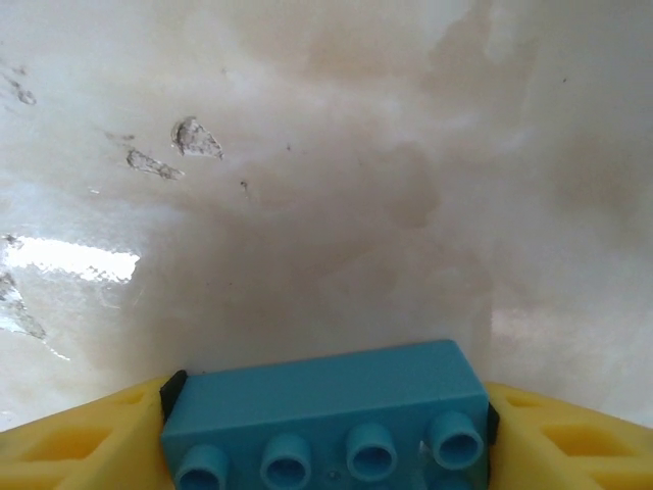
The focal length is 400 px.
pixel column 232, row 115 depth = 7.7 centimeters.
pixel column 315, row 147 range from camera = 7.9 centimeters.
sensor-to-pixel column 302, row 76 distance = 7.5 centimeters.
viewer distance to pixel column 173, row 193 = 8.0 centimeters.
3D dist pixel column 311, row 277 to pixel column 315, row 147 = 2.7 centimeters.
